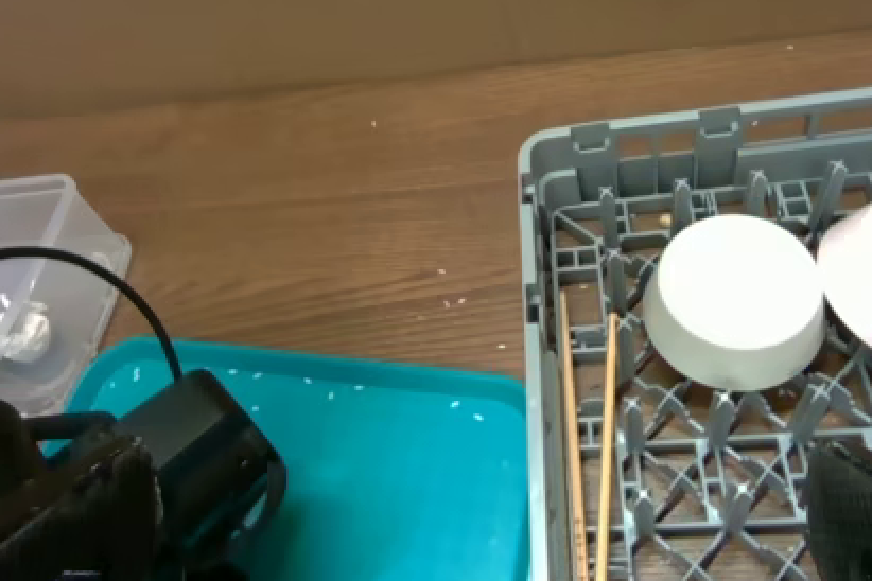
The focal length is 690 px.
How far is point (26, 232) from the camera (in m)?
0.68
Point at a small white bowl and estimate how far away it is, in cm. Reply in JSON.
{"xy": [735, 325], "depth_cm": 41.6}
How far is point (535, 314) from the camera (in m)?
0.45
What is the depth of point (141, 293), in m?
0.65
